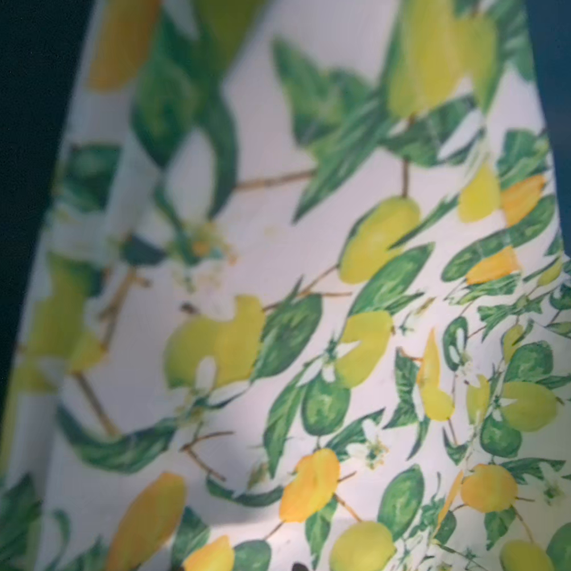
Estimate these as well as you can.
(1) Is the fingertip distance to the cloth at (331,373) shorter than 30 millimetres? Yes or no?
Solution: No.
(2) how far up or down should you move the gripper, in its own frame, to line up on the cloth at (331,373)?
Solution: 38 millimetres up.
